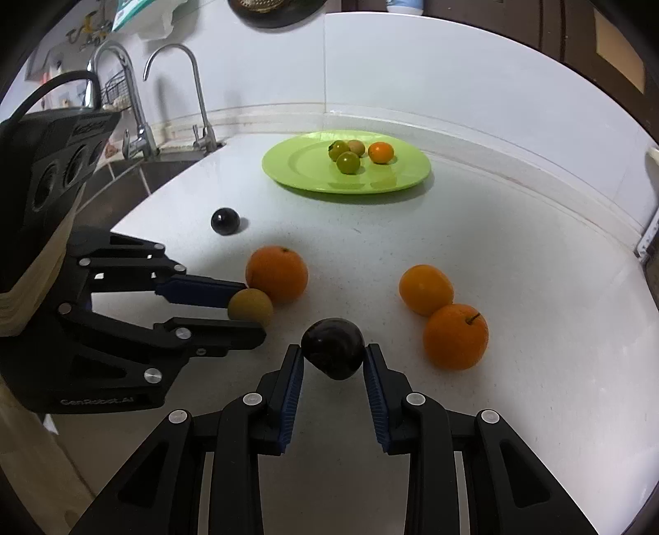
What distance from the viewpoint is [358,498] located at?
9.4 cm

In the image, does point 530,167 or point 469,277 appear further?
point 530,167

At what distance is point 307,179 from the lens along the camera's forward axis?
0.908 feet

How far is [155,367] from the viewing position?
0.251 ft

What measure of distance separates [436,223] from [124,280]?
10.27 inches

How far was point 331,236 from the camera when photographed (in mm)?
220

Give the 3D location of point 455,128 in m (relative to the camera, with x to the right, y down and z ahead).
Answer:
(0.199, -0.251, 0.321)

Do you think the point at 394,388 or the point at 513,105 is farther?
the point at 513,105

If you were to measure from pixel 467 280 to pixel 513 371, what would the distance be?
3.28 inches

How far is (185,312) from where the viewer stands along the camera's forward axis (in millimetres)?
169

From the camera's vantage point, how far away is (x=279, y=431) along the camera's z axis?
2.67 inches

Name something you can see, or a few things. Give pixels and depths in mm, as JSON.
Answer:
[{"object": "dark plum", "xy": [333, 348], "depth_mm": 105}]

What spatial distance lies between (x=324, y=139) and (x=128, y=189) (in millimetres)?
564

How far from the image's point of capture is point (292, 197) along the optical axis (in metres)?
0.26

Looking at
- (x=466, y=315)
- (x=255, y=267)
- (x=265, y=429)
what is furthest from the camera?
(x=255, y=267)

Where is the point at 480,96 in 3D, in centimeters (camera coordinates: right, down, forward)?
(22.7, -28.7, 26.2)

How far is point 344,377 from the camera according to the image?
0.11 m

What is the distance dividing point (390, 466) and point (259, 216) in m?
0.24
